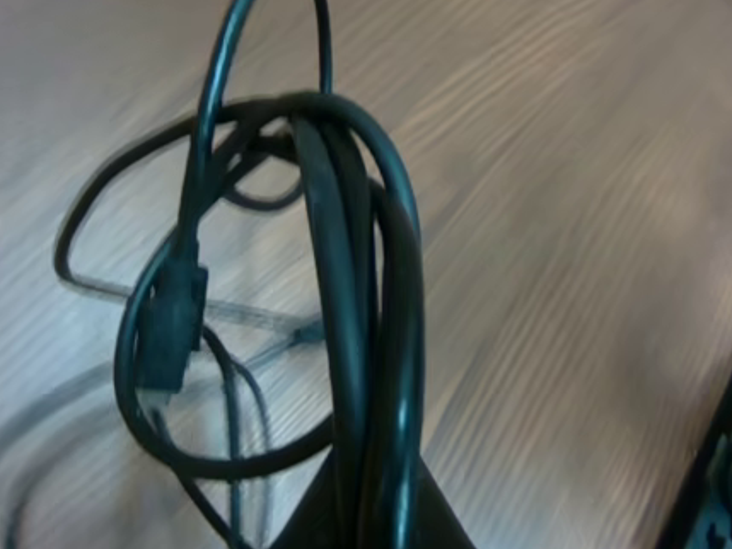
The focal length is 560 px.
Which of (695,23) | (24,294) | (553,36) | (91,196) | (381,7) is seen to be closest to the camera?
(24,294)

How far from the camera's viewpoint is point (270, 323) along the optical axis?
354 mm

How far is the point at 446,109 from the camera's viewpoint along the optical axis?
0.457 meters

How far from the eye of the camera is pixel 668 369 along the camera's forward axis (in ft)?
1.526

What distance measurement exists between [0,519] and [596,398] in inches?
15.39

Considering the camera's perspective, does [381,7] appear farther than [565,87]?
No

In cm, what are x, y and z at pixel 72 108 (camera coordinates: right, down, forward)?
(-18.3, -10.4, 34.8)

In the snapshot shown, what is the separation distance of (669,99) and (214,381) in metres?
0.539

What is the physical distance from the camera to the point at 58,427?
298 millimetres

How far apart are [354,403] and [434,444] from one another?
31.6 centimetres

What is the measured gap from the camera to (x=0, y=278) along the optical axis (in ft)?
1.009

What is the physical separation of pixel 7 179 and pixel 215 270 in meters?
0.127

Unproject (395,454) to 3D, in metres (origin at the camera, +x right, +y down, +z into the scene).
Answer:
(0.004, 0.022, 0.069)

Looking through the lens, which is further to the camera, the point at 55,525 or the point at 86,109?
the point at 86,109

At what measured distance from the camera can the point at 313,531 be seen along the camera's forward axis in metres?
0.062

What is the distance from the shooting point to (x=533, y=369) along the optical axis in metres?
0.416

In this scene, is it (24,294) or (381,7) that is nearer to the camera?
(24,294)

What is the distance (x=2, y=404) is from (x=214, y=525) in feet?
0.419

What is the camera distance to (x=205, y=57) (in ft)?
1.282

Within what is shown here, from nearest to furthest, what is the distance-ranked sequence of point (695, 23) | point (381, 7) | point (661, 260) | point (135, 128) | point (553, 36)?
point (135, 128)
point (381, 7)
point (661, 260)
point (553, 36)
point (695, 23)

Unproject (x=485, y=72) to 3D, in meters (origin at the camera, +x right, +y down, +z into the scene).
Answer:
(0.106, -0.179, 0.485)

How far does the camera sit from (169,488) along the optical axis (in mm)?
308
